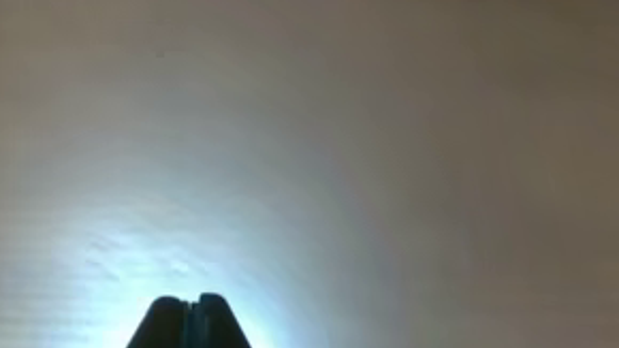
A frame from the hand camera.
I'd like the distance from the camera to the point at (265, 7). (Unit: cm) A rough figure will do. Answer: It's roughly 22 cm from the lens.
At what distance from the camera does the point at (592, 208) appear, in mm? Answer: Approximately 230 mm.
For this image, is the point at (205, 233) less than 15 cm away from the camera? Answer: no
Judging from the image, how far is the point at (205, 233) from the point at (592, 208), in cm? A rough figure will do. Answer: I get 12 cm.
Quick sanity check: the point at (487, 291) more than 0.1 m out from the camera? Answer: yes
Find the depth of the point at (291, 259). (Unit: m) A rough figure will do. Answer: 0.24 m.
